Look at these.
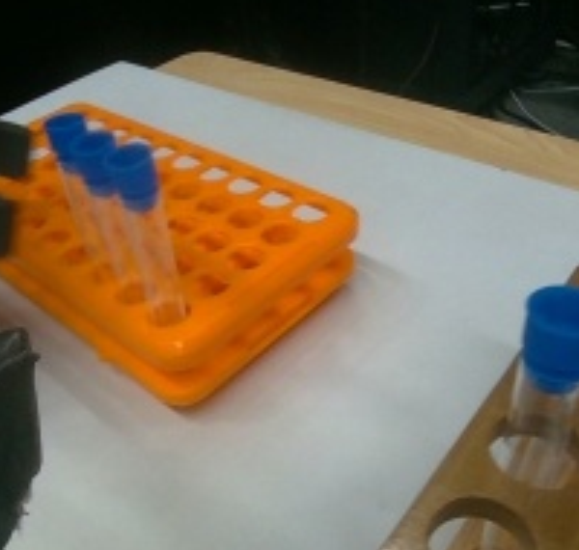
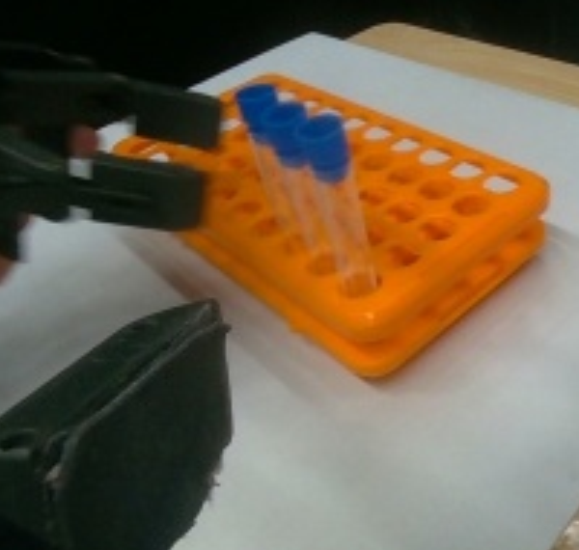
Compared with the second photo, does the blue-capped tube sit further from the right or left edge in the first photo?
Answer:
right
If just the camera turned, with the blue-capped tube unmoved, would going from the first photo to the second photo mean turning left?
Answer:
yes
